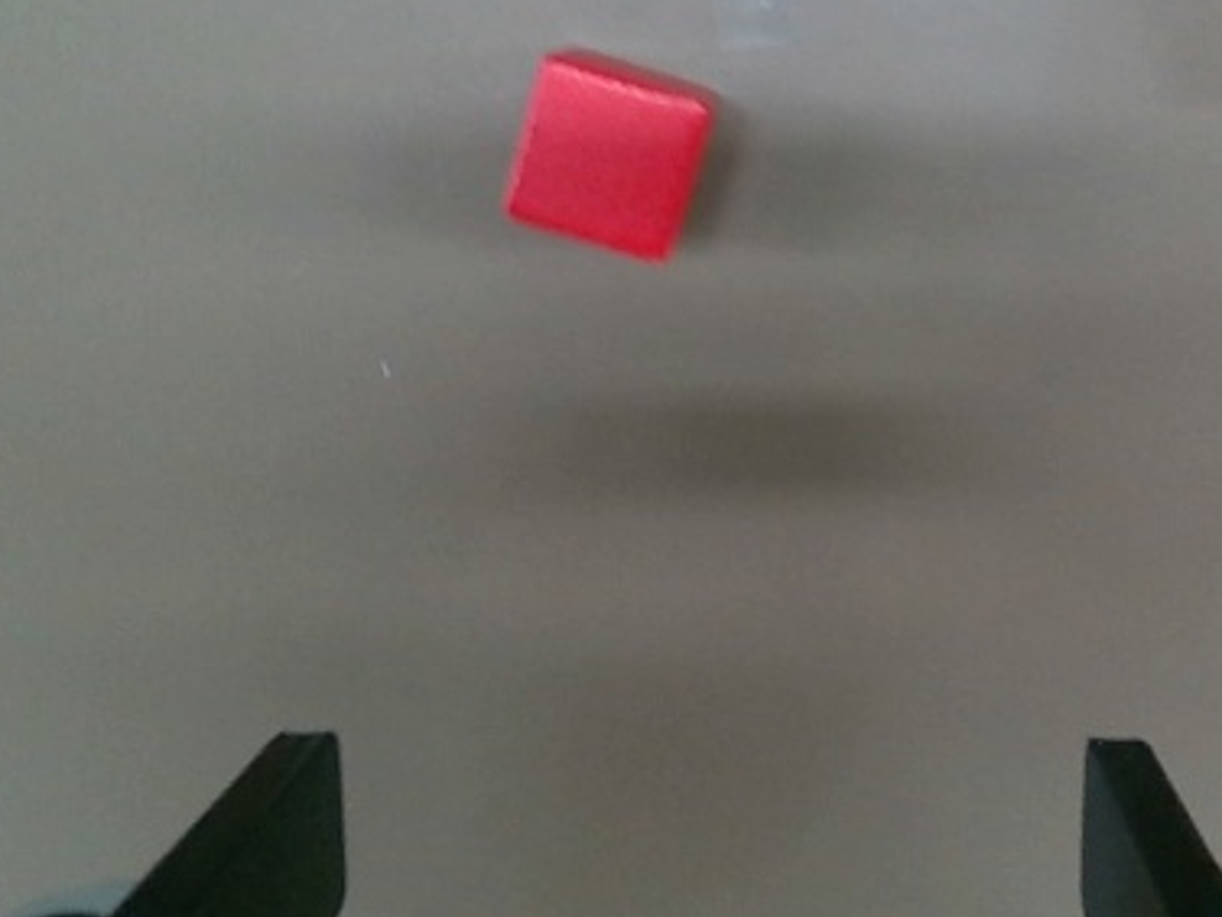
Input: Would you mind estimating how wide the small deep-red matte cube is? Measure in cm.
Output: roughly 5.4 cm
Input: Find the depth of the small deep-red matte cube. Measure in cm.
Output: It's about 36.6 cm away.
